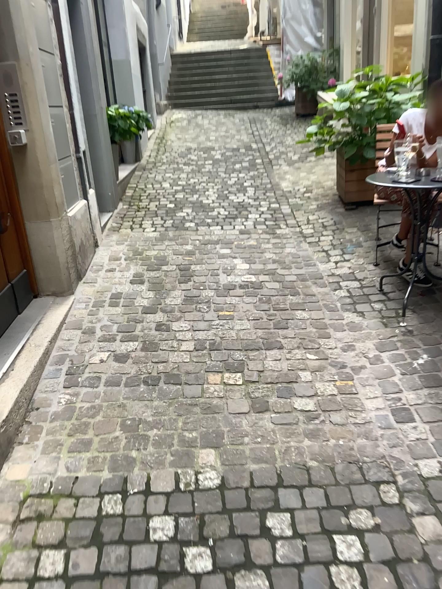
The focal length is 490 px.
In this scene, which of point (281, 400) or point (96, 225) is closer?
point (281, 400)

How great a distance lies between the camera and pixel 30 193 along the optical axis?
112 inches

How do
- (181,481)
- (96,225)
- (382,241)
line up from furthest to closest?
(96,225)
(382,241)
(181,481)

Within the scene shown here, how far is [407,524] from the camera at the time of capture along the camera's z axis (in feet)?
5.36

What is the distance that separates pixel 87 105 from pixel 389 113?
2498mm

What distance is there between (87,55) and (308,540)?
14.0ft

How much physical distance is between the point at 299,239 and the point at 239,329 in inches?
56.9

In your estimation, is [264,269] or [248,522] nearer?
[248,522]

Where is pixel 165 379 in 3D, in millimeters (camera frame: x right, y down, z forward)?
(-257, 435, 2338)

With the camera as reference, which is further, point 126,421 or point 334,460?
point 126,421

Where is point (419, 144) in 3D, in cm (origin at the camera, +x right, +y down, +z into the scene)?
(109, -79, 271)

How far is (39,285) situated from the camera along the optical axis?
9.75 feet

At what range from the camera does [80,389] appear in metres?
2.28

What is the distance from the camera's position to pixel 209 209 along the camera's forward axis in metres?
4.65

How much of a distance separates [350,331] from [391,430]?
0.77m

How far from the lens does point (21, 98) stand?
275cm

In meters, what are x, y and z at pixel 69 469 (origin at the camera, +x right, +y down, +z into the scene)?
(-0.56, 0.68, 1.84)

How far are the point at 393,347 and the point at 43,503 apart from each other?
1.76m

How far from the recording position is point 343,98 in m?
3.92

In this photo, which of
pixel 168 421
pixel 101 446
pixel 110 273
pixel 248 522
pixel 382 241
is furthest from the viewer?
pixel 382 241

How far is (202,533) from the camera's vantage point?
1.60 m

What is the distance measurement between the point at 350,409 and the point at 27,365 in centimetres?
147

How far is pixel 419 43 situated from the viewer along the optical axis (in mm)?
4160
